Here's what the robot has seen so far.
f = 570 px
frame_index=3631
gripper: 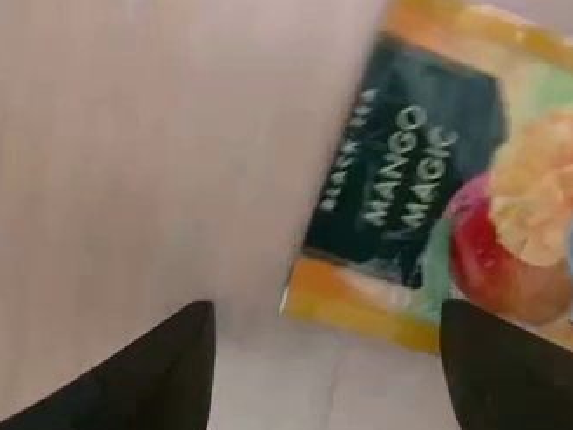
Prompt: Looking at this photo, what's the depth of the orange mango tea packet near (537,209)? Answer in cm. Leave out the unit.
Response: 11.0

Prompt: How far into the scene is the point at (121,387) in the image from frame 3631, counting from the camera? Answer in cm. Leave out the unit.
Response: 6.9

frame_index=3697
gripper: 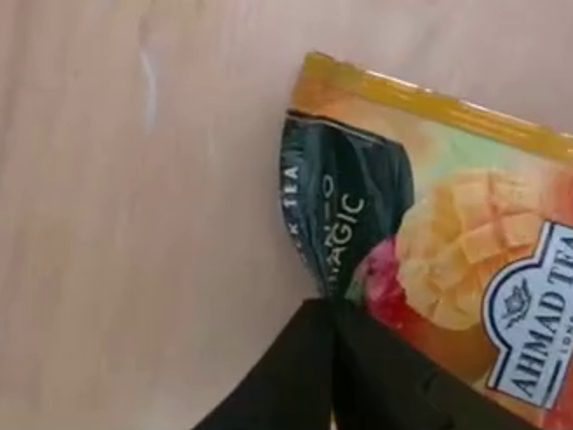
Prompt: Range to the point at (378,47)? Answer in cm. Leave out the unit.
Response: 10.2

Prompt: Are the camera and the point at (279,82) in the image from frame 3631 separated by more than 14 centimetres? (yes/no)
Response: no

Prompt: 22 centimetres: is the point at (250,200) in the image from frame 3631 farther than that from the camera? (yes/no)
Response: no

